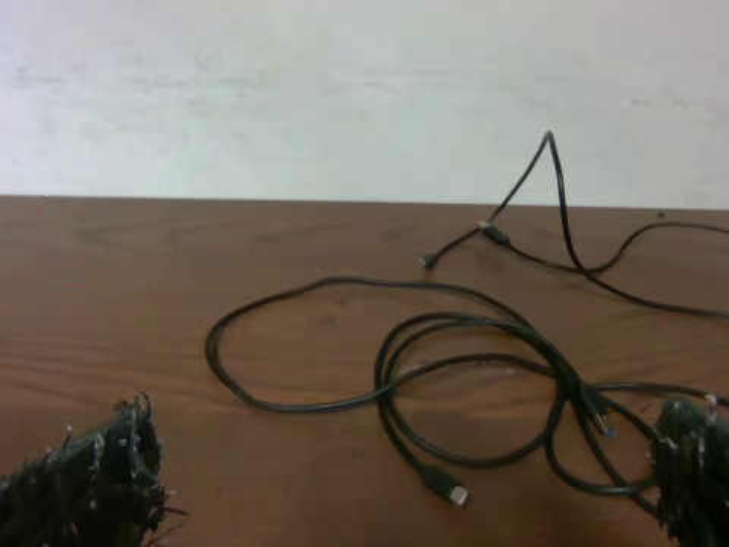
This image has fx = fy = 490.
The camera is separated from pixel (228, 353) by 37.2 centimetres.
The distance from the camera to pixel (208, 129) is 58.7 centimetres.
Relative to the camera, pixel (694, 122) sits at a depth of 54.6 centimetres.
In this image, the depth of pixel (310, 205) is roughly 59.9 centimetres.
